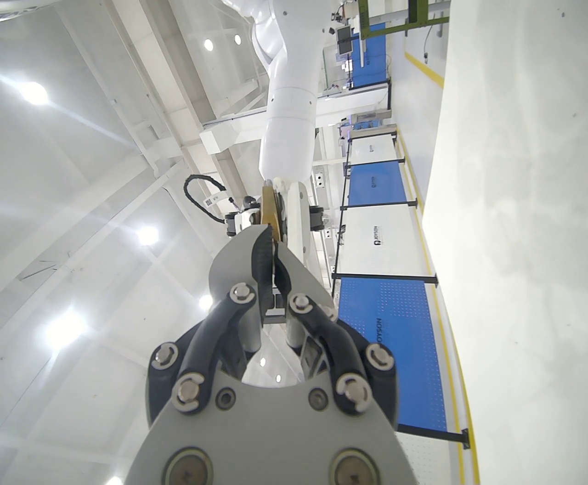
the point at (502, 344) camera distance ... 0.3 m
the point at (403, 132) camera distance ... 4.2 m
the point at (406, 85) camera distance ... 3.6 m
the point at (256, 254) camera distance ... 0.1 m
the point at (154, 144) camera distance ... 3.6 m
the point at (127, 92) camera distance ... 3.0 m
range the point at (406, 85) to the brass padlock at (268, 212) ... 5.0 m
spatial distance the point at (127, 92) to the point at (381, 364) ... 4.3 m
